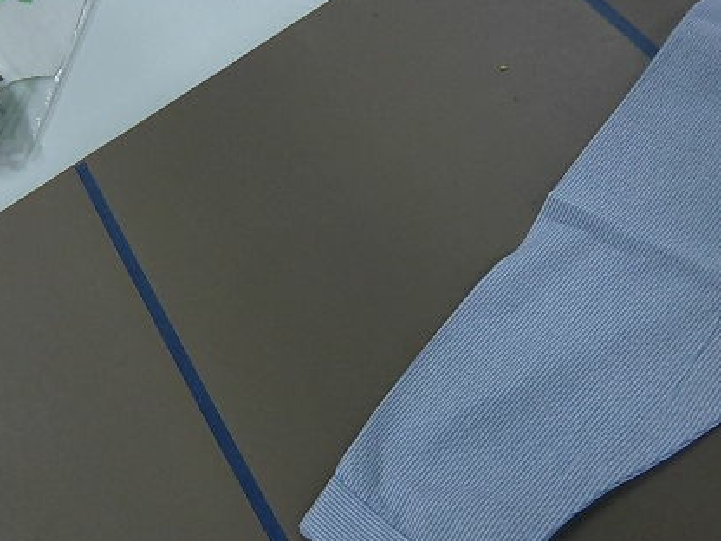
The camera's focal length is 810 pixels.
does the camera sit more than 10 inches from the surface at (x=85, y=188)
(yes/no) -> yes
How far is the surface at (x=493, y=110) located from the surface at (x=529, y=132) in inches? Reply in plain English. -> Straight-line distance, the surface at (x=493, y=110) to the surface at (x=529, y=132): 1.3 inches.
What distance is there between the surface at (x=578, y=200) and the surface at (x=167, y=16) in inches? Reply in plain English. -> distance from the surface at (x=578, y=200) to the surface at (x=167, y=16) is roughly 19.6 inches
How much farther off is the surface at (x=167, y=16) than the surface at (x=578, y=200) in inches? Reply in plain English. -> The surface at (x=167, y=16) sits deeper in the scene than the surface at (x=578, y=200), by 11.1 inches.
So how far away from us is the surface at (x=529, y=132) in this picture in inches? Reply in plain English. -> The scene depth at the surface at (x=529, y=132) is 22.8 inches.
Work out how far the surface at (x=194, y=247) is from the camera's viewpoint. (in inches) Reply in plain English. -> The camera sees the surface at (x=194, y=247) at a depth of 23.3 inches.
